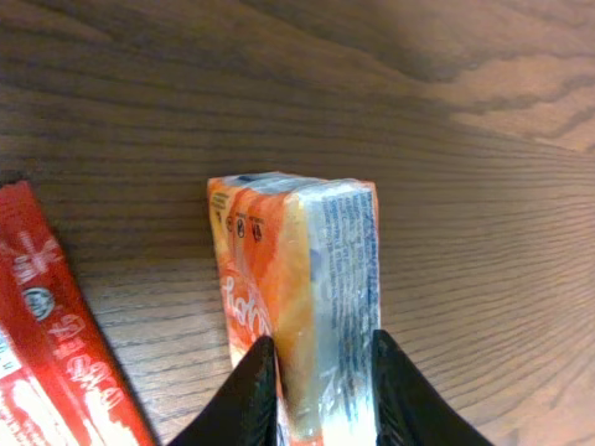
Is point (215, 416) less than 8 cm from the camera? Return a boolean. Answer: true
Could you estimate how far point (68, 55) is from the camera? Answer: 10.1 cm
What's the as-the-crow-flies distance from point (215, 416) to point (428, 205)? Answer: 14.2 cm
